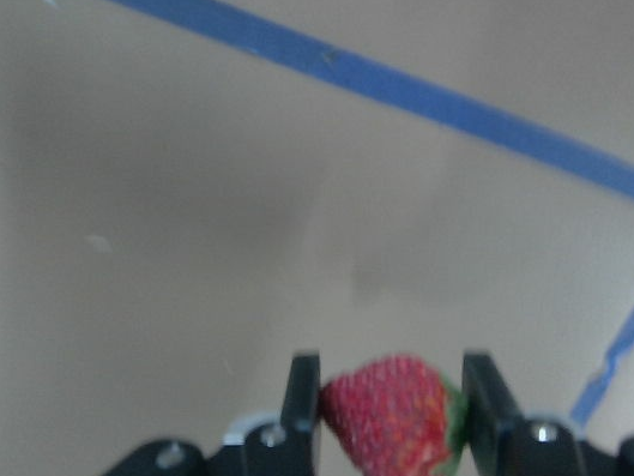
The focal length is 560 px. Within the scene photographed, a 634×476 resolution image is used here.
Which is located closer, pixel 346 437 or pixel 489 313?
pixel 346 437

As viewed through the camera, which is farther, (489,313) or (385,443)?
(489,313)

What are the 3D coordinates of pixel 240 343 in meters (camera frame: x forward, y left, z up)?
(0.165, 0.022, -0.031)

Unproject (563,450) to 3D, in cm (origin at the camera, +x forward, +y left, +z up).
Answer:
(10.1, -4.6, -4.0)

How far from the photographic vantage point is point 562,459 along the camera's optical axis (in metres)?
0.098

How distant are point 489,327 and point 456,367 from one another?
0.056ft

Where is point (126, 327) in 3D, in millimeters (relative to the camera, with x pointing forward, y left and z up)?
(166, 55, -26)

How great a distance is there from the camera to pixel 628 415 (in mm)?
186

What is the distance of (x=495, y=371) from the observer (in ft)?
0.459

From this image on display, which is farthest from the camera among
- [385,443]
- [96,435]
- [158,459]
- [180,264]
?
[96,435]

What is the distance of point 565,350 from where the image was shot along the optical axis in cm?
17.3

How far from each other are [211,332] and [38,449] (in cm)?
7.2

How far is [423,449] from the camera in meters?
0.130

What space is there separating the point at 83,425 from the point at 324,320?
0.086 m

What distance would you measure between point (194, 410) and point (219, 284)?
0.153 ft

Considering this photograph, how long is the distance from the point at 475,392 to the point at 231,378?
7.4 cm

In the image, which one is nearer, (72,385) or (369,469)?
(369,469)

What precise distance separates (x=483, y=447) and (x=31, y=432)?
139mm

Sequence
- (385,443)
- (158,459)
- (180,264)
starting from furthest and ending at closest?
(180,264) > (385,443) > (158,459)

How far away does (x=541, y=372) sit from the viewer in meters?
0.176

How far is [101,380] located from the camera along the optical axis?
0.570 ft

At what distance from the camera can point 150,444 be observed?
10.8 cm

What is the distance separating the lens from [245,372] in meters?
0.170
